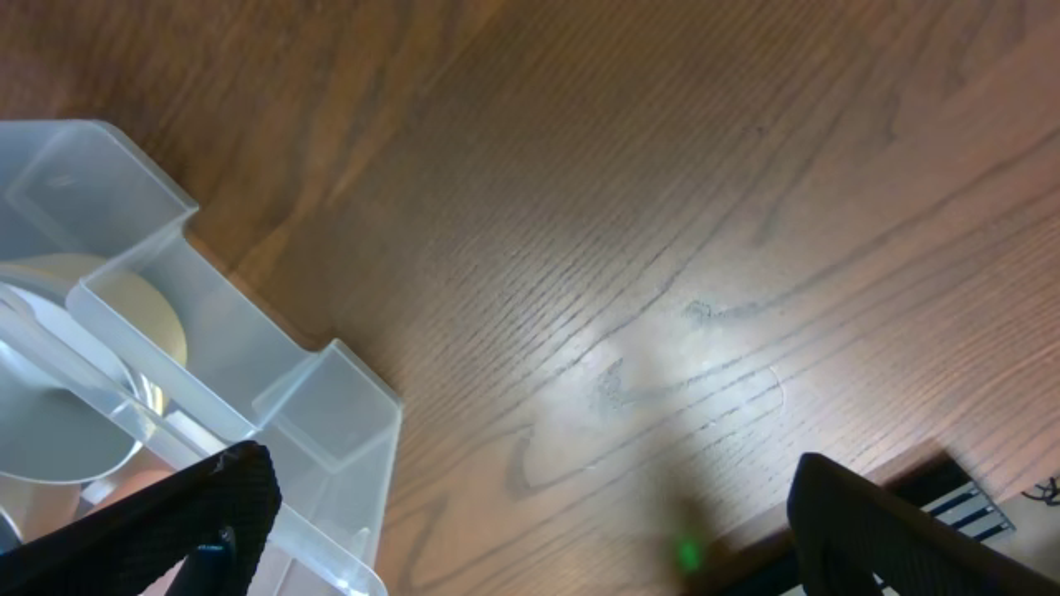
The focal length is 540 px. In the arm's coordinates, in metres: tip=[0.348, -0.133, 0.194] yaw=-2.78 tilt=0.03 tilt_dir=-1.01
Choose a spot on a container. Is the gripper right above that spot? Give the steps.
Container: at (93, 206)
Going straight down, the gripper lands at: (530, 210)
Gap right in the image ≈ -0.236 m
Gap up in the image ≈ 0.000 m
Image right, in the arm's axes = (cos(yaw), sin(yaw)) = (cos(-2.78), sin(-2.78)) = (-0.935, -0.354)
Image up, in the arm's axes = (-sin(yaw), cos(yaw)) = (0.354, -0.935)
Move = gap right · image right + gap up · image up = -0.236 · (-0.935, -0.354) + 0.000 · (0.354, -0.935) = (0.221, 0.084) m
Target = tip + move = (0.348, -0.133) + (0.221, 0.084) = (0.569, -0.049) m
Distance to move = √(0.221² + 0.084²) = 0.236 m
Lined up (within 0.02 m)? 0.236 ≥ 0.02, so no
